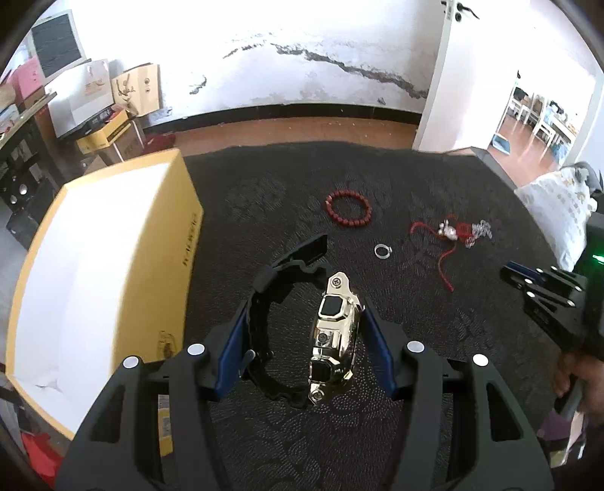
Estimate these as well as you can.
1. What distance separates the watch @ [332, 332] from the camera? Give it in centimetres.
8.4 centimetres
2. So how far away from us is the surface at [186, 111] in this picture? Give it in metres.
1.249 metres
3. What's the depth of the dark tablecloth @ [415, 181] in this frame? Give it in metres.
0.359 metres
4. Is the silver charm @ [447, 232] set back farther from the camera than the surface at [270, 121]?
no
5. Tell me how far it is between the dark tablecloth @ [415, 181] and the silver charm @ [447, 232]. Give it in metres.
0.119 metres
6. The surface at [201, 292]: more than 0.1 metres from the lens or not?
yes
